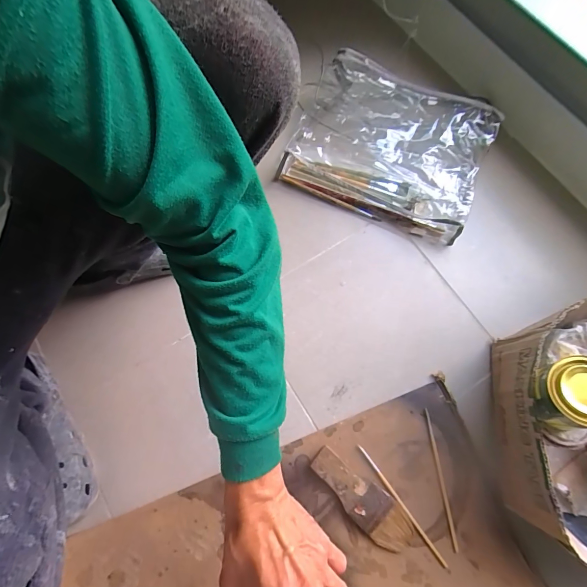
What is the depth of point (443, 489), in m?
0.47
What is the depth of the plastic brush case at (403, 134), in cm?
60.0
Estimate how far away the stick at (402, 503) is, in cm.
45.6
